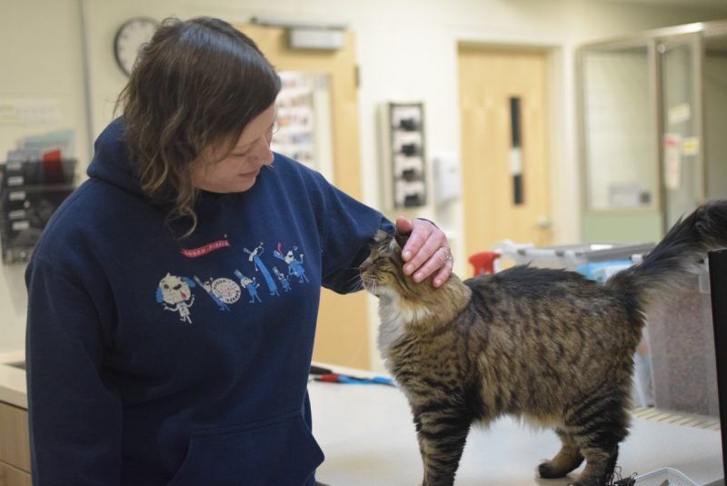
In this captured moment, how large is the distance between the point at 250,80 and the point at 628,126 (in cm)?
502

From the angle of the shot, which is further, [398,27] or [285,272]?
[398,27]

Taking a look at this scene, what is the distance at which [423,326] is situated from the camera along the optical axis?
142 centimetres

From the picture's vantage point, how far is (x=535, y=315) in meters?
1.41

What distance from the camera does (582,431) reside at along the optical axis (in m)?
1.36

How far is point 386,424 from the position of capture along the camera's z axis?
1.85 metres

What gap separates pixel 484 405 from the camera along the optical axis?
1391 millimetres

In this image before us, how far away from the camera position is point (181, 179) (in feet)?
3.90

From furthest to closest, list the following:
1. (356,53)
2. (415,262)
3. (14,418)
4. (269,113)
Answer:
(356,53) > (14,418) > (415,262) > (269,113)

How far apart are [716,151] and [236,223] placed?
5555 mm

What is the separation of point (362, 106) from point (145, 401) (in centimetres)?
358

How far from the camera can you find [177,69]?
1.13 meters

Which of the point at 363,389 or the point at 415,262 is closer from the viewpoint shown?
the point at 415,262

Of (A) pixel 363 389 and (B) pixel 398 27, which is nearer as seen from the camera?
(A) pixel 363 389

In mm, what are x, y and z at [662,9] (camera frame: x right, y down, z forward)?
(2379, -1855, 6320)

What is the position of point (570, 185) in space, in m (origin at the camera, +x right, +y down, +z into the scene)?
(1.49, -0.41, 5.73)

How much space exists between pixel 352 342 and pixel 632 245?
2536mm

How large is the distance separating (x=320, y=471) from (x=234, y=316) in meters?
0.49

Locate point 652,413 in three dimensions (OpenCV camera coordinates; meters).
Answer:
(0.71, 0.42, 1.95)

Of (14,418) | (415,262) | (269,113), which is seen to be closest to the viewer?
(269,113)

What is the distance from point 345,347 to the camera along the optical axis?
4.43 meters

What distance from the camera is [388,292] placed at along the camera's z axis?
4.80ft

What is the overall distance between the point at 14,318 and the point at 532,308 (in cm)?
285
